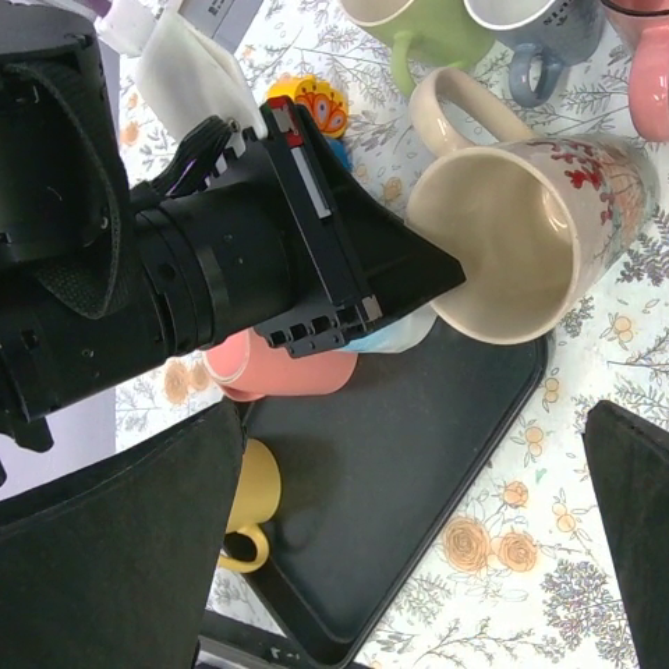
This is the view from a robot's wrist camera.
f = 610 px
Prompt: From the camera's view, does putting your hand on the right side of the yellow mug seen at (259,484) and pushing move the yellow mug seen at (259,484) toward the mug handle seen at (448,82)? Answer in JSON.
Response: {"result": "no"}

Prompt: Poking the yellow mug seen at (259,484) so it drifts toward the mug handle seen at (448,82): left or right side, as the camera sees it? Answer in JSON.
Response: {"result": "left"}

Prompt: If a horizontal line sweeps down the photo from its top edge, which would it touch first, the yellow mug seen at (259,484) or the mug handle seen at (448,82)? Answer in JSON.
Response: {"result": "the mug handle"}

